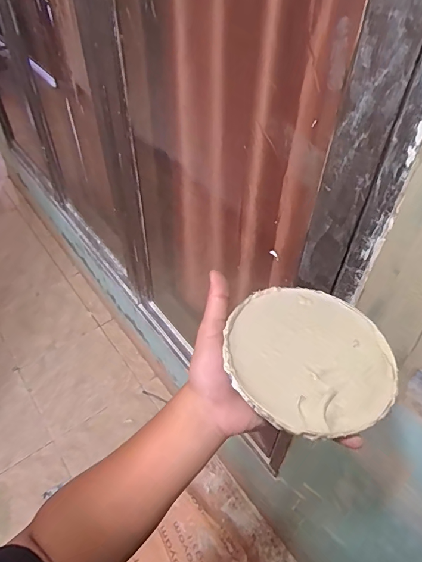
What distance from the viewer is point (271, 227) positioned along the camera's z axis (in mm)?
1028

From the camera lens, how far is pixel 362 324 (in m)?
0.38

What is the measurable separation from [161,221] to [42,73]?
0.84m

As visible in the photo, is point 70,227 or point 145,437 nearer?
point 145,437

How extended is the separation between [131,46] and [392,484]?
0.99 metres

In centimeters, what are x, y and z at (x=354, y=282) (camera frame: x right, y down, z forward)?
(19.8, 0.2, 54.0)

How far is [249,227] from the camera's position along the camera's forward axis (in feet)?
3.34

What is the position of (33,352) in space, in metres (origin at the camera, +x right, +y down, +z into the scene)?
(-0.754, 0.306, 1.667)

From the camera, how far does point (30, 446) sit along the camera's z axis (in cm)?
144.4

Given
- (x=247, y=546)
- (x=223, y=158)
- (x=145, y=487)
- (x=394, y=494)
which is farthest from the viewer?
(x=247, y=546)

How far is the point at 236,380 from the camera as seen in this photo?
318mm

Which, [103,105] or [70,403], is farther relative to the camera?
[70,403]

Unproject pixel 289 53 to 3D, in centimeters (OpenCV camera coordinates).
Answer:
(14.6, -42.5, 73.2)

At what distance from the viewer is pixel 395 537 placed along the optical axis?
2.350 feet

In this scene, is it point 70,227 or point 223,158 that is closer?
point 223,158

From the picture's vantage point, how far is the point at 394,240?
458 mm

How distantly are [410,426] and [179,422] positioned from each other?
1.266ft

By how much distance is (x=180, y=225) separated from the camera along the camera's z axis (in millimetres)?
1324

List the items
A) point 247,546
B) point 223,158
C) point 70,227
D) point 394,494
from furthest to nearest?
1. point 70,227
2. point 247,546
3. point 223,158
4. point 394,494

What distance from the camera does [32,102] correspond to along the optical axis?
1.60 metres

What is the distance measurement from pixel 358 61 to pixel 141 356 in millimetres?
1481

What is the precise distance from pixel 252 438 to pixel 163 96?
0.96 m

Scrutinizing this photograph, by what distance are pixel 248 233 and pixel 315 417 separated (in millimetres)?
777
